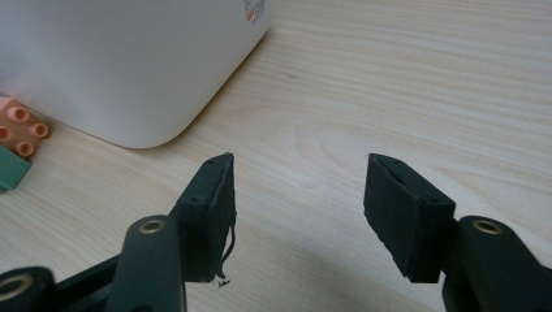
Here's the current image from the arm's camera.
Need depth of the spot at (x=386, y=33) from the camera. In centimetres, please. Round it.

22 centimetres

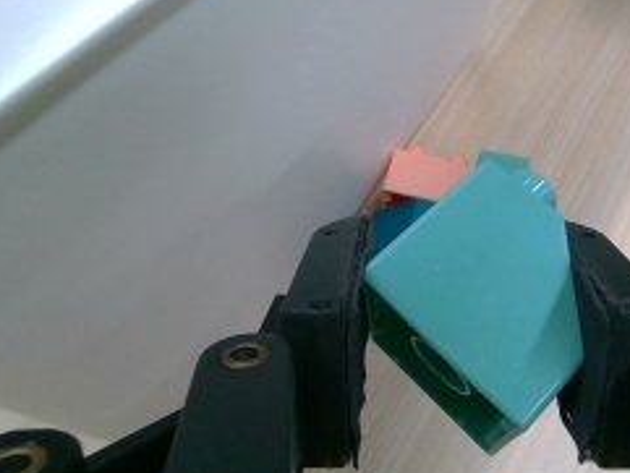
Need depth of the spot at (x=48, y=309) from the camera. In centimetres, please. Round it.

11 centimetres

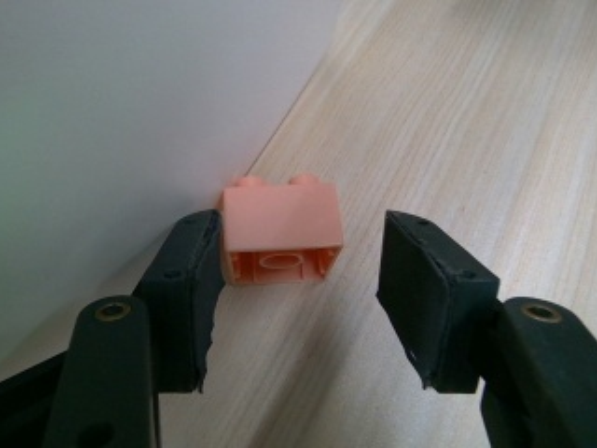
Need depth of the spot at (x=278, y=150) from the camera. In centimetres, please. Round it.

16 centimetres

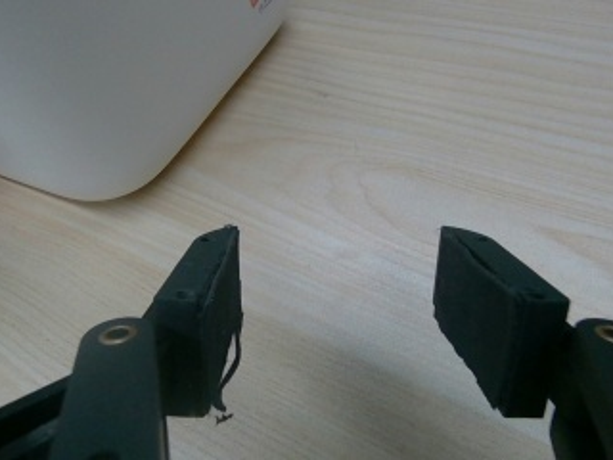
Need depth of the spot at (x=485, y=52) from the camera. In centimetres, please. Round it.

21 centimetres

